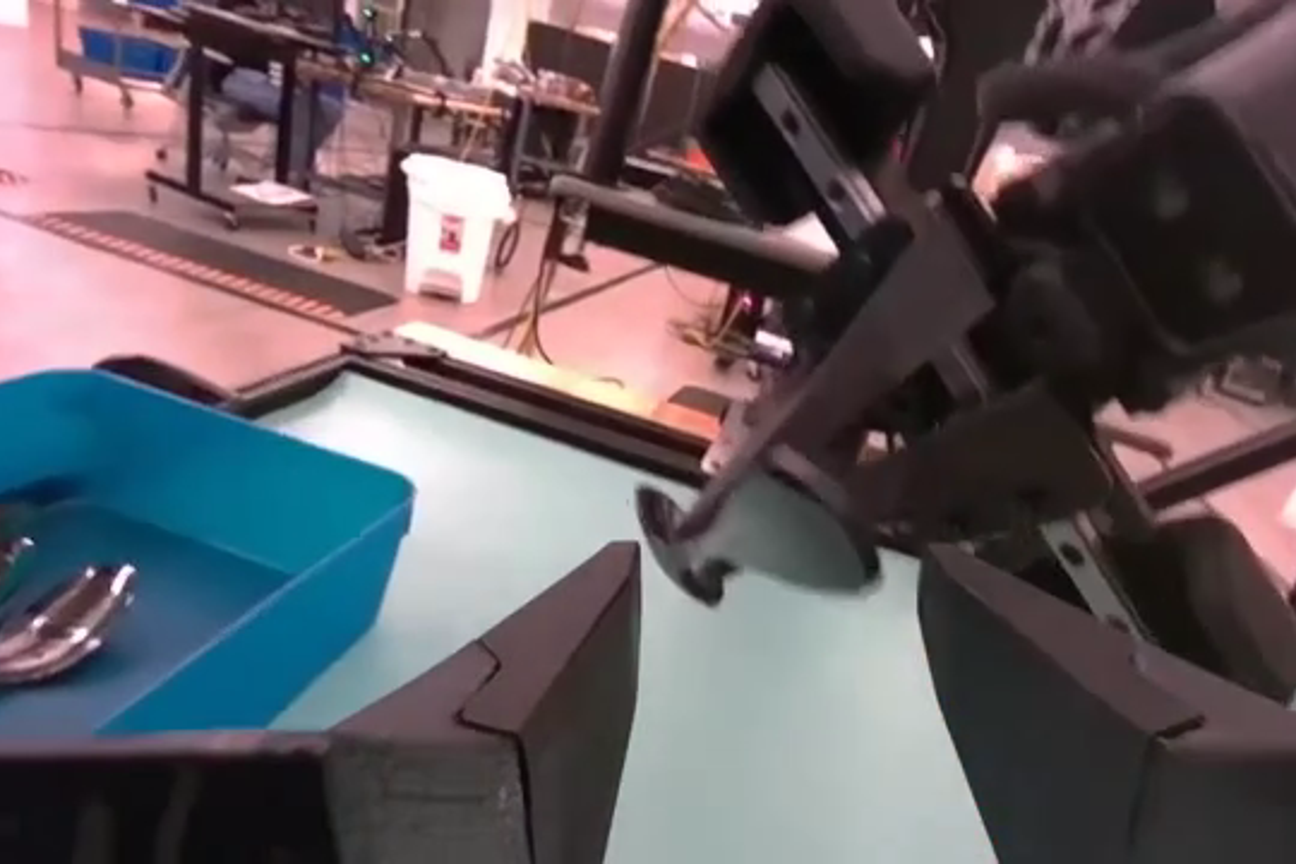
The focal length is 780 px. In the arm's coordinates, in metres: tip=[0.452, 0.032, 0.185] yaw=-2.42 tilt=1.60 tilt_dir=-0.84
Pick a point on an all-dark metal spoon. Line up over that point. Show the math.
All-dark metal spoon: at (750, 534)
Where the gripper would land: below the picture
Gap right in the picture ≈ 0.000 m
Gap up in the picture ≈ 0.037 m
Picture right, in the arm's axes = (cos(yaw), sin(yaw)) = (cos(-2.42), sin(-2.42)) = (-0.751, -0.661)
Picture up, in the arm's axes = (-sin(yaw), cos(yaw)) = (0.661, -0.751)
Move = gap right × picture right + gap up × picture up = 0.000 × (-0.751, -0.661) + 0.037 × (0.661, -0.751) = (0.024, -0.028) m
New position = tip + move = (0.452, 0.032) + (0.024, -0.028) = (0.476, 0.004) m
Distance to move = √(0.024² + (-0.028)²) = 0.037 m
Already lined up (within 0.02 m)? 0.037 ≥ 0.02, so no
